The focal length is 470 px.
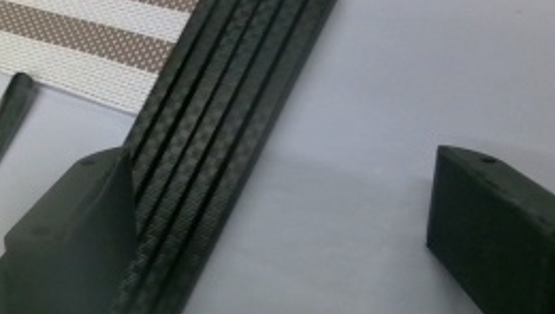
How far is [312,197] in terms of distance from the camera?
117 millimetres

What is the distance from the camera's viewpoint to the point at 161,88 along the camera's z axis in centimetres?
13.0

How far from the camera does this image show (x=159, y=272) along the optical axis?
11.3cm

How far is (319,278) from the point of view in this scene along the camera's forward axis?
0.362 ft

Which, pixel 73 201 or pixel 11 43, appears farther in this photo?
pixel 11 43

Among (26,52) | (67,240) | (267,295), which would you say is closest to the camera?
(67,240)

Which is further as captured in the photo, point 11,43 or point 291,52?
point 11,43

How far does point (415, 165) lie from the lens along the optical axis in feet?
0.381

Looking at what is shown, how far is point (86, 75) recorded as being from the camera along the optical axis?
0.462ft

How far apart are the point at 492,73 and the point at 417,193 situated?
0.122ft

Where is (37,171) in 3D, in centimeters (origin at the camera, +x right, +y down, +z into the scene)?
(-7.1, 0.4, 13.3)

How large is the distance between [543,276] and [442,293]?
4.1cm

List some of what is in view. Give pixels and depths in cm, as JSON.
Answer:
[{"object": "black chopsticks", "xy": [218, 105], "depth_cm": 12.5}]

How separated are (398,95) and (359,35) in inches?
0.84

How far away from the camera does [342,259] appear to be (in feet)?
0.364

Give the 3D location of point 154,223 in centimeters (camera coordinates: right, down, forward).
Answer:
(-3.1, 1.7, 11.7)

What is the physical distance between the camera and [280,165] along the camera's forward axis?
121 millimetres

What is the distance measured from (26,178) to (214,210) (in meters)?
0.061
